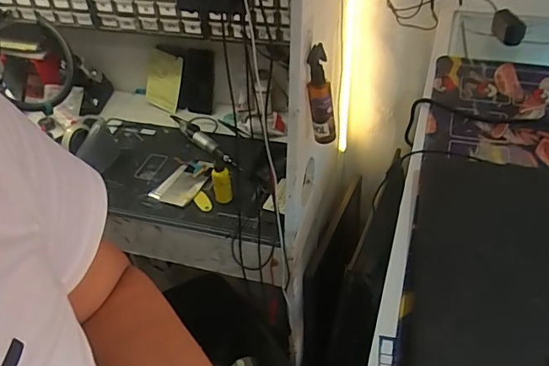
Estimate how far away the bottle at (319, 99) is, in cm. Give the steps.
Edges: (312, 45), (327, 144)
Actual size ≈ 16.6 cm
Size in the image = √((327 - 312)² + (144 - 45)²) = 100 px
Focal length ≈ 470 px
Distance = focal length · actual size / size in the image = 470 · 16.6 / 100 = 78.0 cm
